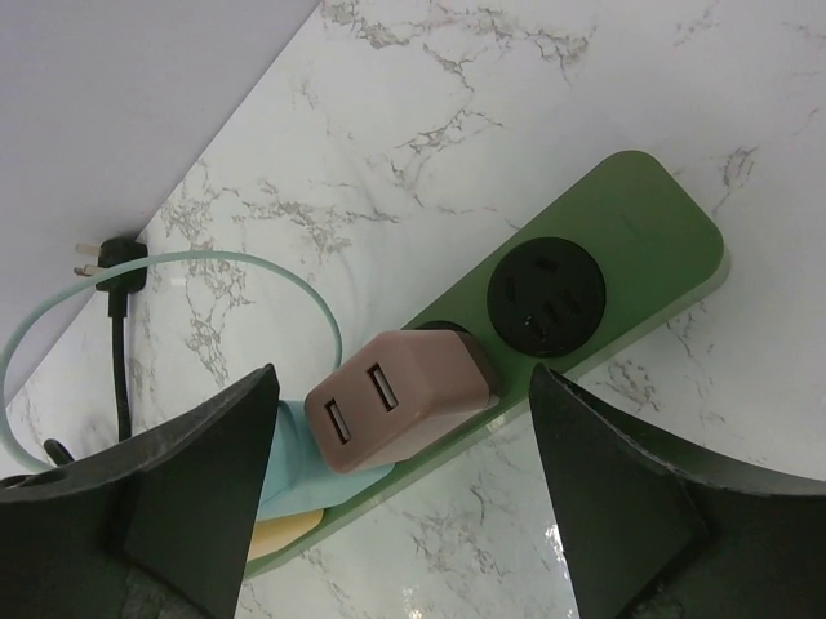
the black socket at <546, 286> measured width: 0.03 meters.
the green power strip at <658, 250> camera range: 0.14 meters.
